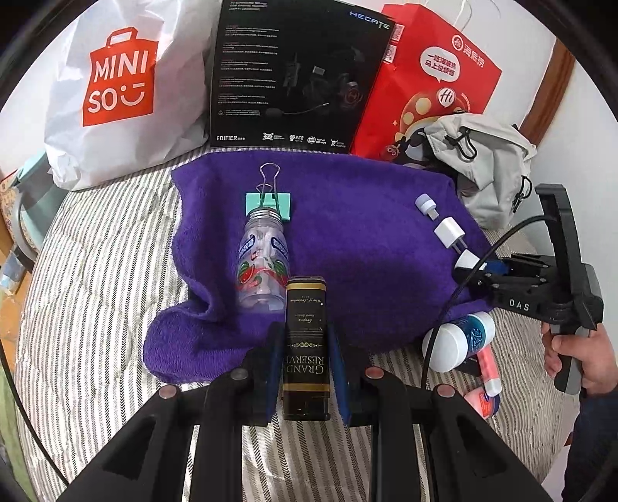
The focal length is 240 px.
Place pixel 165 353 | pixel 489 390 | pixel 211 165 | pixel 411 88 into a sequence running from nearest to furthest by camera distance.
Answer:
pixel 165 353 < pixel 489 390 < pixel 211 165 < pixel 411 88

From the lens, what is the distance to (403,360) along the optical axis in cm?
17.2

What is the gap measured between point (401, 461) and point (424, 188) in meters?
0.337

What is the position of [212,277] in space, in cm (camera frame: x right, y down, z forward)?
(-6.1, 0.6, 14.7)

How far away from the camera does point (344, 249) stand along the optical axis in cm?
21.7

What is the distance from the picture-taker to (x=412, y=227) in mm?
261

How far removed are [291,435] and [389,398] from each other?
0.103 metres

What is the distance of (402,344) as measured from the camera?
16.0 cm

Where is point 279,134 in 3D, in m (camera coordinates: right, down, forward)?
(-0.037, -0.184, 0.291)

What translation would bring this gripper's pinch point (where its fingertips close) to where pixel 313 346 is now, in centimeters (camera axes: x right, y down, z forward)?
(0.4, 0.4, -1.7)

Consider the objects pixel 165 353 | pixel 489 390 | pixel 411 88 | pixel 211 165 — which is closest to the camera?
pixel 165 353

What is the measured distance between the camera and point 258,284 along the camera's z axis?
14.2 cm

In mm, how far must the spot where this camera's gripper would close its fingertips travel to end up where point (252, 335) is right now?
44

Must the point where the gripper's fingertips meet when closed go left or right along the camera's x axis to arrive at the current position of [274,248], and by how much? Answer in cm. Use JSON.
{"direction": "left", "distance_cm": 2.1}

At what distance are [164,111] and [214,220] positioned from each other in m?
0.147

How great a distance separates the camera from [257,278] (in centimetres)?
14.3

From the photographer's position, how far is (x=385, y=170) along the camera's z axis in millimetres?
276

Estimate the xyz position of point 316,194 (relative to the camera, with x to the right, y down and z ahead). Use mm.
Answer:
(12, -82, 254)

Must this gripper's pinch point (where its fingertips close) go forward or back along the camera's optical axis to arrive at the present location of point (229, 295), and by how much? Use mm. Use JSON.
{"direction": "forward", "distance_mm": 25}

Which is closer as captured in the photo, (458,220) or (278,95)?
(278,95)

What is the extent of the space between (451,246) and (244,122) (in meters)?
0.309

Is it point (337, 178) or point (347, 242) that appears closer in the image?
point (347, 242)

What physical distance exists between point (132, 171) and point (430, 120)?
0.418 m

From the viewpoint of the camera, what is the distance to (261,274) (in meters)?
0.144

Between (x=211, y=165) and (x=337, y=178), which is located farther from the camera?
(x=337, y=178)

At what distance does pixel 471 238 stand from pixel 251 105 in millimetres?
334

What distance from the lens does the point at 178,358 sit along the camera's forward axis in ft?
0.351
